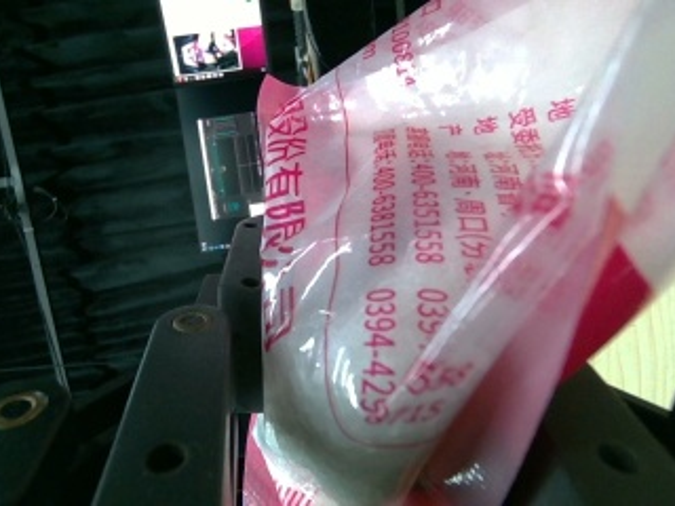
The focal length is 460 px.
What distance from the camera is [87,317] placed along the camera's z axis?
330.0 centimetres

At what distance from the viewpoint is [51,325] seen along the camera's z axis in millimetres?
3286

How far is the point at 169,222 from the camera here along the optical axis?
311.2 cm

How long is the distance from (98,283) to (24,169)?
96.0 centimetres

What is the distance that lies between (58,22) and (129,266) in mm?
1702

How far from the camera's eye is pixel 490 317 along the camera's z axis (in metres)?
0.063

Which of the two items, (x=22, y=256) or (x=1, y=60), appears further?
(x=22, y=256)

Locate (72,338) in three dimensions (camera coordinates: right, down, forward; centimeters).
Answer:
(-202.2, 65.4, 332.9)

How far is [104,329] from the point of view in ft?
10.879

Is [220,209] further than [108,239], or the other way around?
[108,239]

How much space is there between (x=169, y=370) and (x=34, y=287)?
3.896 meters

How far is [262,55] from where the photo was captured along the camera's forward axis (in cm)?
253.3

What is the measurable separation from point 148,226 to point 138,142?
58.4 cm

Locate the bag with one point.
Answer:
[441,262]

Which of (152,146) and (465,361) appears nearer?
(465,361)

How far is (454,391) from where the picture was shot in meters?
0.065

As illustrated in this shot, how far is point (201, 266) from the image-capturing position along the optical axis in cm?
317.3

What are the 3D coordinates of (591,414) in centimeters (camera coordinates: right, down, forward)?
(3.4, 2.2, 6.4)
